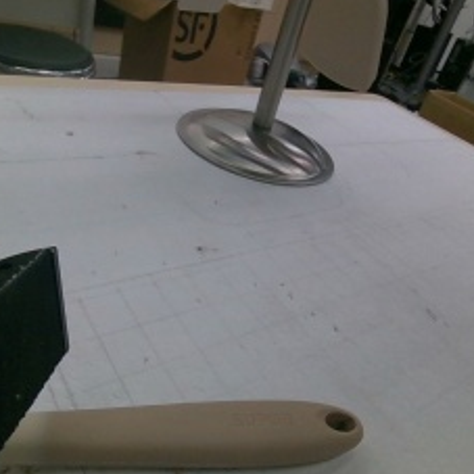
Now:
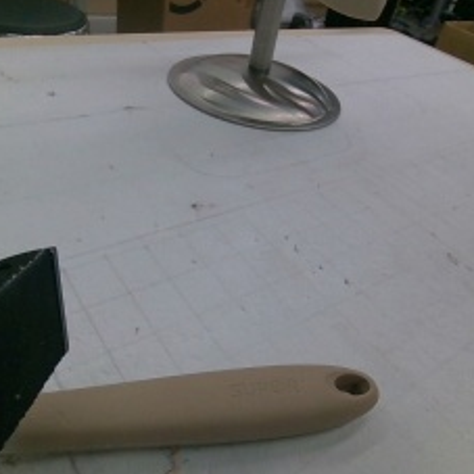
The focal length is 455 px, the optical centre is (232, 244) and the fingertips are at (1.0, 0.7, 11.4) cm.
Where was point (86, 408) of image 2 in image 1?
[99, 427]
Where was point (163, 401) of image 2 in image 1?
[173, 426]
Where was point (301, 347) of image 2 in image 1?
[294, 386]
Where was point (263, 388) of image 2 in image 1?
[261, 420]
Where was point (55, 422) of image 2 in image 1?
[69, 438]
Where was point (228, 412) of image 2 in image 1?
[230, 439]
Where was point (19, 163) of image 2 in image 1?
[40, 197]
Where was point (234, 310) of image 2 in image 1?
[234, 347]
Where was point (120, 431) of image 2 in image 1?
[132, 450]
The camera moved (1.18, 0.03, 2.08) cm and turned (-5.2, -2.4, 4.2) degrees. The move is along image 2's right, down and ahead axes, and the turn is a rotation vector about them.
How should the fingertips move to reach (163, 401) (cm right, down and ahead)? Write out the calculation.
In image 1: (173, 426)
Lens distortion: small
With the camera's turn undone = (173, 426) rotated by (5.2, 2.4, -4.2) degrees = (205, 382)
Disparity in x = 205 - 163 = 42 px
Pixels from centre = 205 - 232 = -27 px
Depth = (focal length * move right - pixels from centre * move ahead) / disparity = (455 * 1.18 - (-27) * 2.08) / 42 = (536.9 - (-56.16)) / 42 = 593.06 / 42 = 14.1 cm
Right of the camera = (x - centre x) * depth / focal length = (163 - 232) * 14.1 / 455 = -2.1 cm
Down from the camera = (y - centre y) * depth / focal length = (401 - 244) * 14.1 / 455 = 4.9 cm
From the fingertips = (right, down, depth) - fingertips = (-2.1, 4.9, 14.1) - (1.0, 0.7, 11.4) = (-3.1, 4.2, 2.7) cm
Between the fingers? no
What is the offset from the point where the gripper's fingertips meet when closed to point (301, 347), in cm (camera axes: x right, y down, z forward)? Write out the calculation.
In image 1: (294, 386)
Lens distortion: small
With the camera's turn undone = (294, 386) rotated by (5.2, 2.4, -4.2) degrees = (320, 337)
Disparity in x = 320 - 301 = 19 px
Pixels from centre = 320 - 232 = 88 px
Depth = (focal length * move right - pixels from centre * move ahead) / disparity = (455 * 1.18 - 88 * 2.08) / 19 = (536.9 - 183.04) / 19 = 353.86 / 19 = 18.6 cm
Right of the camera = (x - centre x) * depth / focal length = (301 - 232) * 18.6 / 455 = 2.8 cm
Down from the camera = (y - centre y) * depth / focal length = (347 - 244) * 18.6 / 455 = 4.2 cm
From the fingertips = (right, down, depth) - fingertips = (2.8, 4.2, 18.6) - (1.0, 0.7, 11.4) = (1.8, 3.5, 7.2) cm
Between the fingers? no
